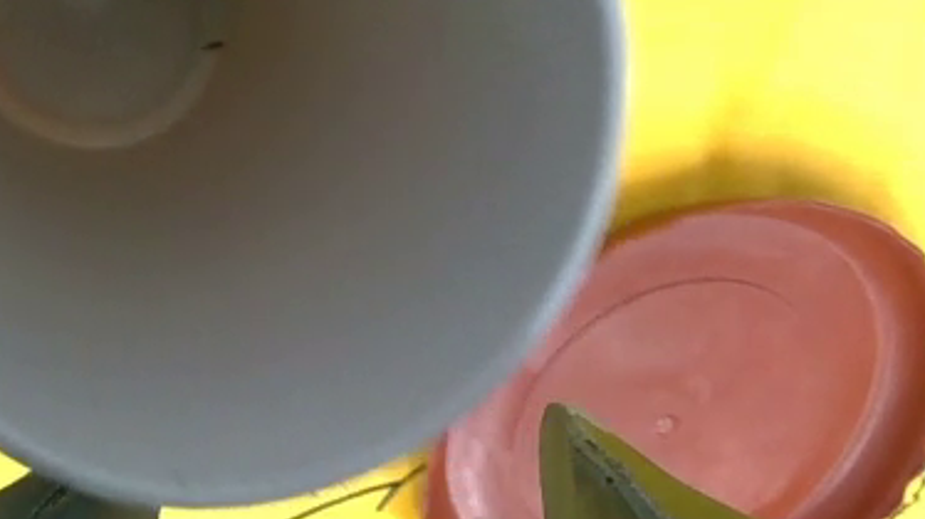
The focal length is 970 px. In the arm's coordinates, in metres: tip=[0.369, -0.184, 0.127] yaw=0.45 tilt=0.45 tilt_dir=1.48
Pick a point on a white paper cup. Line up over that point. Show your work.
White paper cup: at (218, 77)
Where the gripper would land: (249, 184)
Gap right in the image ≈ -0.006 m
Gap up in the image ≈ 0.029 m
Image right, in the arm's axes = (cos(yaw), sin(yaw)) = (cos(0.45), sin(0.45)) = (0.900, 0.435)
Image up, in the arm's axes = (-sin(yaw), cos(yaw)) = (-0.435, 0.900)
Move = gap right * image right + gap up * image up = -0.006 * (0.900, 0.435) + 0.029 * (-0.435, 0.900) = (-0.018, 0.023) m
Target = tip + move = (0.369, -0.184) + (-0.018, 0.023) = (0.351, -0.161) m
Length of the move = sqrt((-0.018)^2 + 0.023^2) = 0.029 m
Lined up already (within 0.02 m)? 0.029 >= 0.02, so no
